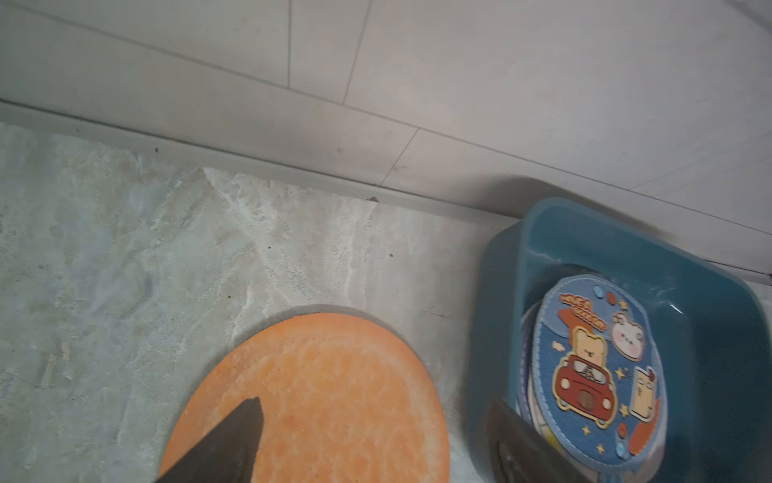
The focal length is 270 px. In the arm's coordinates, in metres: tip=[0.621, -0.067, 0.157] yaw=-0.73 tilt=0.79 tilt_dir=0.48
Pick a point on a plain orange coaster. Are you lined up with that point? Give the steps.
Plain orange coaster: at (326, 376)
Spot straight below the gripper: (325, 358)
Offset right in the picture ≈ 0.001 m
Offset up in the picture ≈ -0.012 m
Picture right, in the arm's axes = (cos(yaw), sin(yaw)) = (cos(-0.73), sin(-0.73)) = (0.745, -0.667)
Picture up, in the arm's axes = (-sin(yaw), cos(yaw)) = (0.667, 0.745)
Move = offset right × picture right + offset up × picture up = 0.001 × (0.745, -0.667) + (-0.012) × (0.667, 0.745) = (-0.007, -0.010) m
New position = tip + move = (0.621, -0.067) + (-0.007, -0.010) = (0.614, -0.077) m
Length of the move = √((-0.007)² + (-0.010)²) = 0.012 m
Lined up (within 0.02 m)? 0.012 < 0.02, so yes
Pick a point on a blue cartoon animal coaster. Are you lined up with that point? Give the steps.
Blue cartoon animal coaster: at (594, 368)
Spot straight below the gripper: (325, 358)
Offset right in the picture ≈ 0.262 m
Offset up in the picture ≈ -0.017 m
Picture right, in the arm's axes = (cos(yaw), sin(yaw)) = (cos(-0.73), sin(-0.73)) = (0.745, -0.667)
Picture up, in the arm's axes = (-sin(yaw), cos(yaw)) = (0.667, 0.745)
Move = offset right × picture right + offset up × picture up = 0.262 × (0.745, -0.667) + (-0.017) × (0.667, 0.745) = (0.184, -0.187) m
New position = tip + move = (0.621, -0.067) + (0.184, -0.187) = (0.805, -0.254) m
Length of the move = √(0.184² + (-0.187)²) = 0.262 m
Lined up (within 0.02 m)? 0.262 ≥ 0.02, so no
